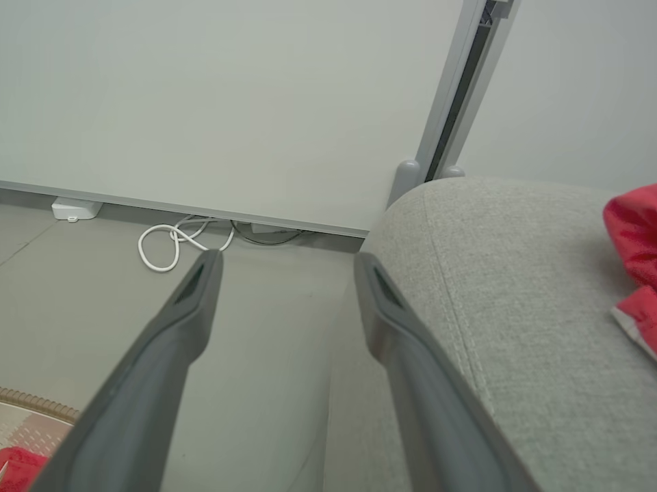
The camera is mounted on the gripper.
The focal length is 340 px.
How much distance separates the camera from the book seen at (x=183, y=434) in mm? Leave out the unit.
Not in this picture
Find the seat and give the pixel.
(x=526, y=308)
